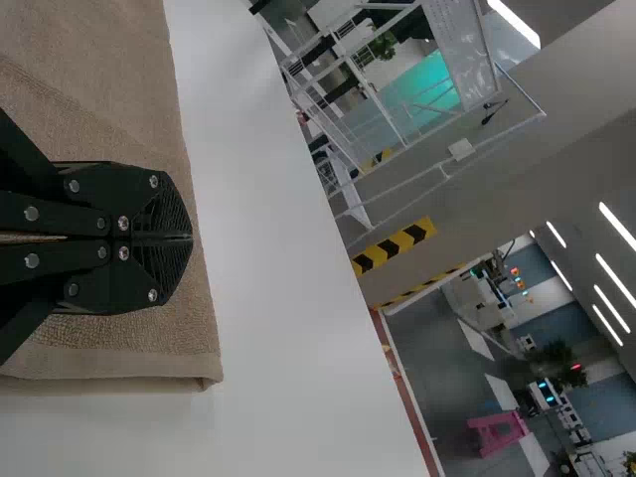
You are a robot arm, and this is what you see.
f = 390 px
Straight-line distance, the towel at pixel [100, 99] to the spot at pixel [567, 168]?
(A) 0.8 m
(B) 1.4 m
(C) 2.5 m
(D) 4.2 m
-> C
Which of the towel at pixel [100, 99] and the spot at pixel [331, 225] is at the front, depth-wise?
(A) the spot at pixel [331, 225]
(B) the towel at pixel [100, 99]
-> B
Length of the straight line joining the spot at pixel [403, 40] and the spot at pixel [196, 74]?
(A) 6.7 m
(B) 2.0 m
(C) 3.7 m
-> B
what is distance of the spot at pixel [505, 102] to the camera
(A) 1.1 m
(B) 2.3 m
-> B
